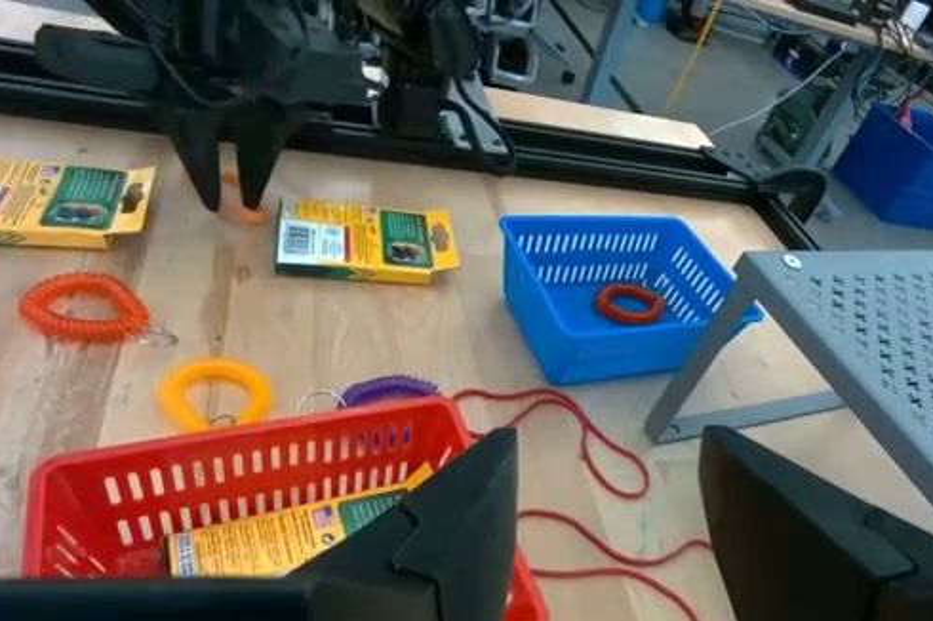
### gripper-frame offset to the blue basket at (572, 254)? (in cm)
The hand-frame displacement from the fingertips to the blue basket at (572, 254) is 0.6 cm to the right, 4.0 cm down and 34.5 cm forward.

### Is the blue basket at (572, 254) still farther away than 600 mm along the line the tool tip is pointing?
no

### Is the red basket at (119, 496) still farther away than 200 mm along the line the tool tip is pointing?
no

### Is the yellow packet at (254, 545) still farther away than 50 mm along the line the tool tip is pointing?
yes

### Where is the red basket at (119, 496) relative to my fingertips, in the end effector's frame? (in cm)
In the tool frame, the offset from the fingertips to the red basket at (119, 496) is 17.1 cm to the left, 7.8 cm down and 9.8 cm forward.

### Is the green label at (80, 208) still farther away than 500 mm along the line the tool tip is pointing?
no

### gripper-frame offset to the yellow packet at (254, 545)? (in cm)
The fingertips will meet the yellow packet at (254, 545) after a gripper-frame move of 13.1 cm to the left, 10.9 cm down and 10.9 cm forward.

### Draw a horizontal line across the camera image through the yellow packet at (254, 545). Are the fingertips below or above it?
In the camera image, the fingertips are above the yellow packet at (254, 545).

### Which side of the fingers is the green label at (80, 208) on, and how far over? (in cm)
In the left-right direction, the green label at (80, 208) is displaced from the claw by 28.9 cm to the left.

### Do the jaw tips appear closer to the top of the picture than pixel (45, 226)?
No.

